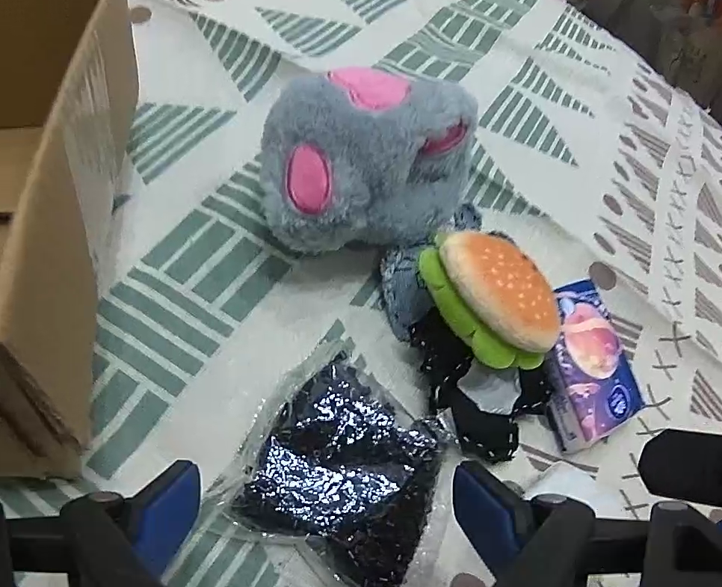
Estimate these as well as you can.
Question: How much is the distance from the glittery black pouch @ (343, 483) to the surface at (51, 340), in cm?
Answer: 9.9

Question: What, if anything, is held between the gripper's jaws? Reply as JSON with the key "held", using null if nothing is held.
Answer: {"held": null}

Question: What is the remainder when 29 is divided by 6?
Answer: The remainder when 29 is divided by 6 is 5.

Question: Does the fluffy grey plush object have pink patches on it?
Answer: Yes, it has pink patches.

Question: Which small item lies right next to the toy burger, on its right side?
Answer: A small blue and purple packet lies to the right of the toy burger.

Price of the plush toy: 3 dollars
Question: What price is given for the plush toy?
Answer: The plush toy's price is given as 3 dollars.

